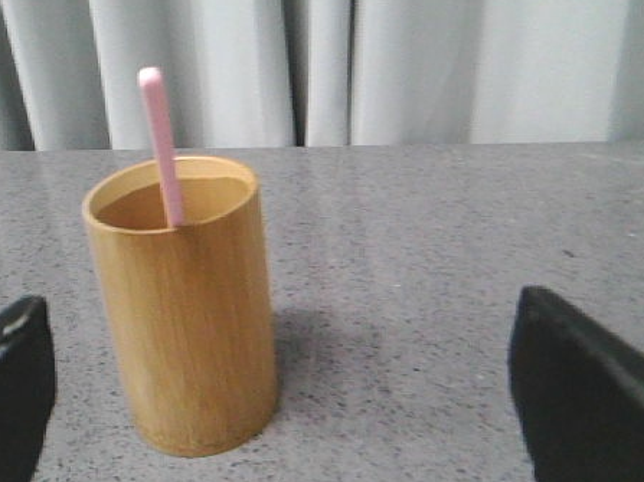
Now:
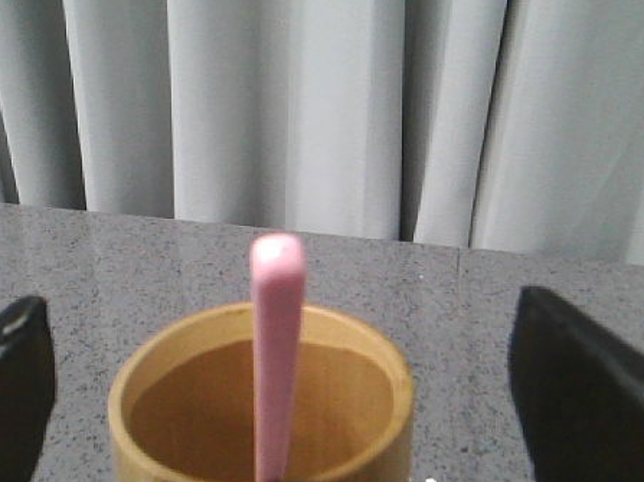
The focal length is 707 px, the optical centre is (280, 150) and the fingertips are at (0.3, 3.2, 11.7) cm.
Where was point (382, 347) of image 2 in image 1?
[243, 169]
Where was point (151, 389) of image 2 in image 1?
[109, 206]
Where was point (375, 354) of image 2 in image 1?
[240, 175]
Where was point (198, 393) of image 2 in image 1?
[139, 209]
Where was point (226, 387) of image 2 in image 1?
[155, 205]
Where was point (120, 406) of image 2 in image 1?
[89, 208]
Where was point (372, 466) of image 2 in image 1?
[232, 216]
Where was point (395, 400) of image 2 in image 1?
[248, 190]
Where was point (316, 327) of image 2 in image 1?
[205, 169]
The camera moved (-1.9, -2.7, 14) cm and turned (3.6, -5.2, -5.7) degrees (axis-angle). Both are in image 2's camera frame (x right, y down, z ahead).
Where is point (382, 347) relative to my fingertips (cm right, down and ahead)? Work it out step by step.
Same point in image 1: (243, 169)
Lens distortion: small
Without the rotation = (243, 169) rotated by (-3.6, 5.2, 5.7) degrees = (303, 213)
Shift in y = 213 - 347 = -134 px
Pixels from centre = 213 - 150 = 63 px
Depth = (focal length * move down - pixels from centre * move ahead) / shift = (707 * (-2.7) - 63 * 14) / (-134) = (-1908.9 - 882) / (-134) = -2790.9 / (-134) = 20.8 cm
Right of the camera = (x - centre x) * depth / focal length = (382 - 280) * 20.8 / 707 = 3.0 cm
Down from the camera = (y - centre y) * depth / focal length = (347 - 150) * 20.8 / 707 = 5.8 cm
Offset = (right, down, depth) - fingertips = (3.0, 5.8, 20.8) - (0.3, 3.2, 11.7) = (2.7, 2.6, 9.1) cm
Between the fingers? no
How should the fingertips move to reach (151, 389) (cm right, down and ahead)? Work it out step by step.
Same point in image 1: (109, 206)
Lens distortion: small
Without the rotation = (109, 206) rotated by (-3.6, 5.2, 5.7) degrees = (168, 236)
Shift in y = 236 - 389 = -153 px
Pixels from centre = 236 - 150 = 86 px
Depth = (focal length * move down - pixels from centre * move ahead) / shift = (707 * (-2.7) - 86 * 14) / (-153) = (-1908.9 - 1204) / (-153) = -3112.9 / (-153) = 20.3 cm
Right of the camera = (x - centre x) * depth / focal length = (151 - 280) * 20.3 / 707 = -3.7 cm
Down from the camera = (y - centre y) * depth / focal length = (389 - 150) * 20.3 / 707 = 6.9 cm
Offset = (right, down, depth) - fingertips = (-3.7, 6.9, 20.3) - (0.3, 3.2, 11.7) = (-4.0, 3.7, 8.6) cm
Between the fingers? no
